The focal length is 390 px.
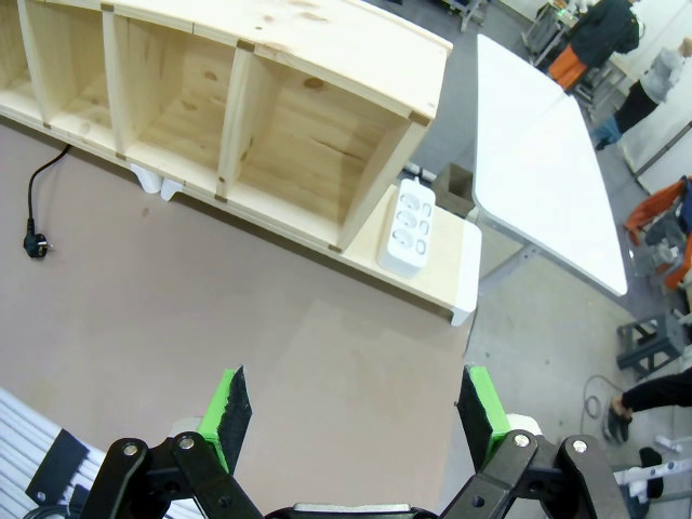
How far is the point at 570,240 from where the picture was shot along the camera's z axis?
973 millimetres

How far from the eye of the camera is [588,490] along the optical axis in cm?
6.9

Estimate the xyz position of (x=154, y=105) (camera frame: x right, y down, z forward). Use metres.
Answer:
(-0.316, -0.268, 0.548)

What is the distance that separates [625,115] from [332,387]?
4.259m

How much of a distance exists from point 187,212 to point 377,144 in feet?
1.100

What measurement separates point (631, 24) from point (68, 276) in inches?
156.86

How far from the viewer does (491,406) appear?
10.6 centimetres

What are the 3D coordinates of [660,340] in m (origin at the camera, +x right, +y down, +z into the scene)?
(1.907, 0.433, 1.805)

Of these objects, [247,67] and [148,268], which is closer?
[247,67]

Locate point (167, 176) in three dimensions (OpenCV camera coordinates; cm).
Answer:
(-27.7, -14.2, 54.8)

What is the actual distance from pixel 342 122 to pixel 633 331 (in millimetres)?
2704

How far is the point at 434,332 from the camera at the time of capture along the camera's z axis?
65.6 cm

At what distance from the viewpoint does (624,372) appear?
6.978 feet

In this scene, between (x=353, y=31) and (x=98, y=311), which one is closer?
(x=353, y=31)

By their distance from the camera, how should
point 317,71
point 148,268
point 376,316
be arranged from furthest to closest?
1. point 376,316
2. point 148,268
3. point 317,71

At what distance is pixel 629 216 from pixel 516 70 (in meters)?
2.577

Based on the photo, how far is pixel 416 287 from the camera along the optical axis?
62.3cm

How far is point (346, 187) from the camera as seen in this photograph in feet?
2.117

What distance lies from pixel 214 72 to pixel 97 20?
25.8cm

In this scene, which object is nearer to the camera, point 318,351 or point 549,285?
point 318,351

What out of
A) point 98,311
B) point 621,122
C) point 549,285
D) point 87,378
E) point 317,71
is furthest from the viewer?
point 621,122

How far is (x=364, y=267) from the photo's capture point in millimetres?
611

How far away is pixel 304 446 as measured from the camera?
0.502 m
